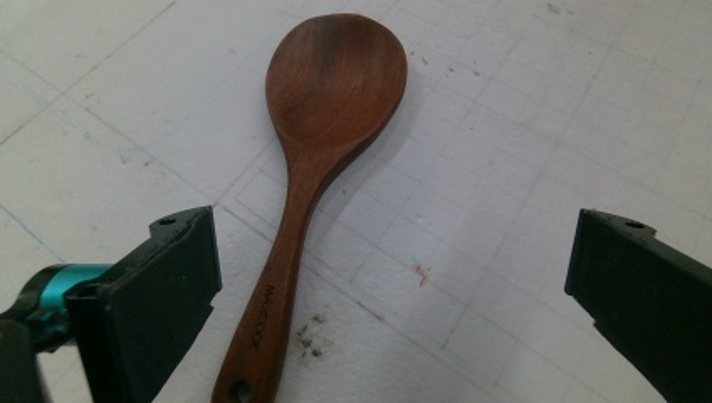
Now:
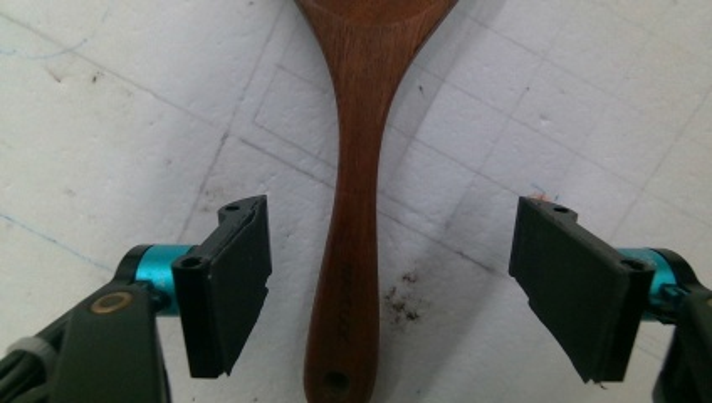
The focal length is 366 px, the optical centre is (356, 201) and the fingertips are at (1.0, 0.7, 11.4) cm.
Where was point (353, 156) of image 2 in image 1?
[290, 215]
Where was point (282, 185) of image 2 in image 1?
[242, 240]
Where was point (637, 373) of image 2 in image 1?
out of view
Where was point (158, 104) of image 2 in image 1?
[179, 182]
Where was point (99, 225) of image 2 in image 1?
[103, 253]
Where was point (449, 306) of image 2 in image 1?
[346, 347]
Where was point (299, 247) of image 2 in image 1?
[242, 286]
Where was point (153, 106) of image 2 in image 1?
[175, 182]
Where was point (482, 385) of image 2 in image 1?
out of view
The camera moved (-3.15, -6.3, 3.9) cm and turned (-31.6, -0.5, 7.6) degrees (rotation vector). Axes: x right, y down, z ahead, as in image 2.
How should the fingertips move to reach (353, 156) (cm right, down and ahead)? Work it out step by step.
Same point in image 1: (290, 215)
Lens distortion: small
Corrected for the turn = (290, 215) rotated by (31.6, 0.5, -7.6) degrees = (272, 6)
Disparity in y = 6 - 156 = -150 px
Pixels from centre = 6 - 201 = -195 px
Depth = (focal length · move down - pixels from centre · move ahead) / disparity = (366 · (-6.3) - (-195) · 3.9) / (-150) = (-2305.8 - (-760.5)) / (-150) = -1545.3 / (-150) = 10.3 cm
Right of the camera = (x - centre x) · depth / focal length = (353 - 356) · 10.3 / 366 = -0.1 cm
Down from the camera = (y - centre y) · depth / focal length = (156 - 201) · 10.3 / 366 = -1.3 cm
Offset = (right, down, depth) - fingertips = (-0.1, -1.3, 10.3) - (1.0, 0.7, 11.4) = (-1.1, -2.0, -1.1) cm
Between the fingers? no
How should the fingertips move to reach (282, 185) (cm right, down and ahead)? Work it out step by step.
Same point in image 1: (242, 240)
Lens distortion: small
Corrected for the turn = (242, 240) rotated by (31.6, 0.5, -7.6) degrees = (228, 44)
Disparity in y = 44 - 185 = -141 px
Pixels from centre = 44 - 201 = -157 px
Depth = (focal length · move down - pixels from centre · move ahead) / disparity = (366 · (-6.3) - (-157) · 3.9) / (-141) = (-2305.8 - (-612.3)) / (-141) = -1693.5 / (-141) = 12.0 cm
Right of the camera = (x - centre x) · depth / focal length = (282 - 356) · 12.0 / 366 = -2.4 cm
Down from the camera = (y - centre y) · depth / focal length = (185 - 201) · 12.0 / 366 = -0.5 cm
Offset = (right, down, depth) - fingertips = (-2.4, -0.5, 12.0) - (1.0, 0.7, 11.4) = (-3.4, -1.2, 0.6) cm
Between the fingers? maybe
